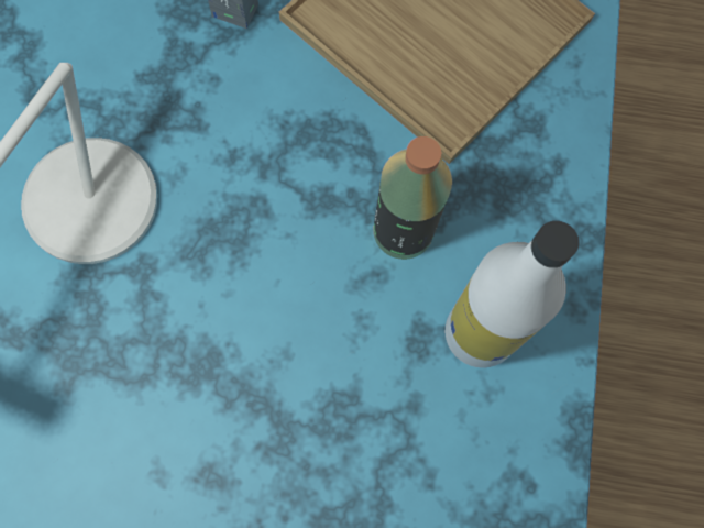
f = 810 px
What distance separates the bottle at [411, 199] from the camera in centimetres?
73 centimetres.
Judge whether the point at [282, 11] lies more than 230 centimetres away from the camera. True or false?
False.
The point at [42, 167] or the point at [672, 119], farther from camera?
The point at [672, 119].
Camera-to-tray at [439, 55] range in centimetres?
95 centimetres.
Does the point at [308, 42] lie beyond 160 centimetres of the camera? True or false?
False.
